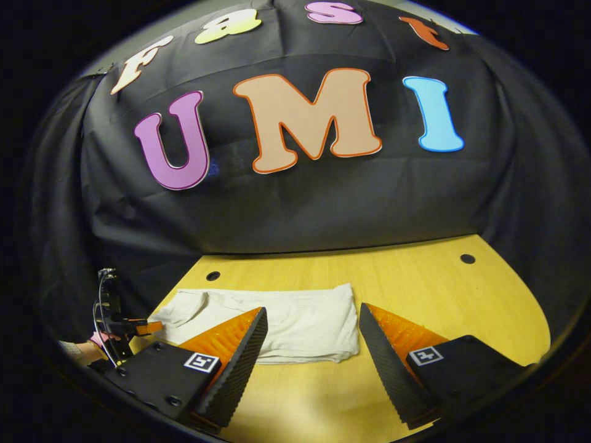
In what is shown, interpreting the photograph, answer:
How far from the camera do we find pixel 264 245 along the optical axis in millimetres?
648

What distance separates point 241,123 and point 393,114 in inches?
15.74

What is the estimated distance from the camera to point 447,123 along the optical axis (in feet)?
1.259

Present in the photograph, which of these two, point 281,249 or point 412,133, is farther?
point 281,249

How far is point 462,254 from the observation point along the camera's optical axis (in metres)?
0.501

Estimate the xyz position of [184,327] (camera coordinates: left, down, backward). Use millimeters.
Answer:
(302, 313, -393)

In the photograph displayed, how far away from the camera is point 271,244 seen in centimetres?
64.4

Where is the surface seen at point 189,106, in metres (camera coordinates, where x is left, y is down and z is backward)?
(0.308, -0.373, -0.413)

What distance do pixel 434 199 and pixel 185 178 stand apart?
2.532 feet

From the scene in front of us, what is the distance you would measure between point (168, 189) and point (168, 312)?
43.9 cm

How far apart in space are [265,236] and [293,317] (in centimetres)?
30.4

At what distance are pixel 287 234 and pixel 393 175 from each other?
37.2cm

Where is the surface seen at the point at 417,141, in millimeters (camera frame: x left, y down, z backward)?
(-328, -253, -429)

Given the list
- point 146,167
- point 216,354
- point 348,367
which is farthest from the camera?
point 146,167

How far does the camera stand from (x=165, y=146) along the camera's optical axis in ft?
1.573

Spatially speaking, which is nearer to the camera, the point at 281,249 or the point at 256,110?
the point at 256,110

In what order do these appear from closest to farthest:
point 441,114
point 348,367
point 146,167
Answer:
point 348,367
point 441,114
point 146,167

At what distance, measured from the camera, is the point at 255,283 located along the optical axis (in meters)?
0.572

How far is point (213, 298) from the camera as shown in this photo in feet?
1.659

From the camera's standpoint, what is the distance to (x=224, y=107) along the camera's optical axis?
0.423 m

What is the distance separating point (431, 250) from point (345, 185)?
16.15 inches

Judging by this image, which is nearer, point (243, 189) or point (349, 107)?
point (349, 107)

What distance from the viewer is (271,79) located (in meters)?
0.381
